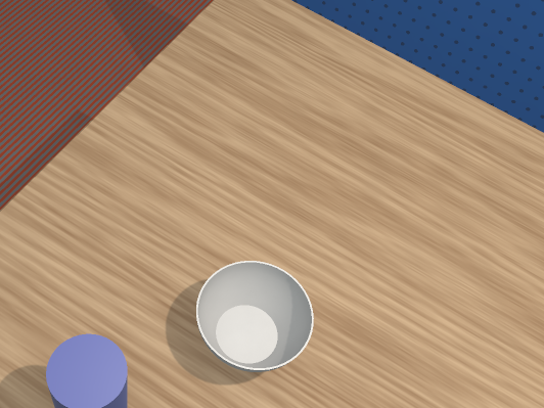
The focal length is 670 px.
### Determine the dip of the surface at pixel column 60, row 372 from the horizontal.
approximately 0°

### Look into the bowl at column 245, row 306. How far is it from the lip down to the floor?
approximately 4 cm

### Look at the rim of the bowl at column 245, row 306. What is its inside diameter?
approximately 9 cm

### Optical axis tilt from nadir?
approximately 35°

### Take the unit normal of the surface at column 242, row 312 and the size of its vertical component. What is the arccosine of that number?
approximately 0°

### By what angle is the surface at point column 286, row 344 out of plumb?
approximately 30°

